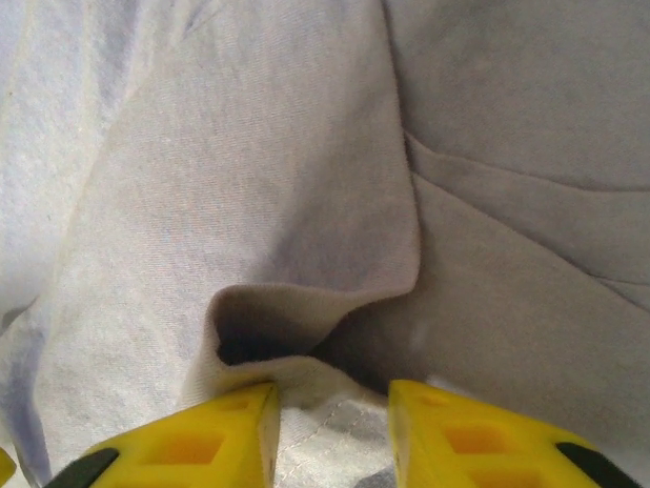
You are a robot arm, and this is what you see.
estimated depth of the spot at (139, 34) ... 5 inches
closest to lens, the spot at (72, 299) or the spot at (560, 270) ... The spot at (560, 270)
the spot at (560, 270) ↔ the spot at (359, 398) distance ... 2 inches
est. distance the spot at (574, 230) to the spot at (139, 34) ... 5 inches
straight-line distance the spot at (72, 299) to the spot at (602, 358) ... 7 inches
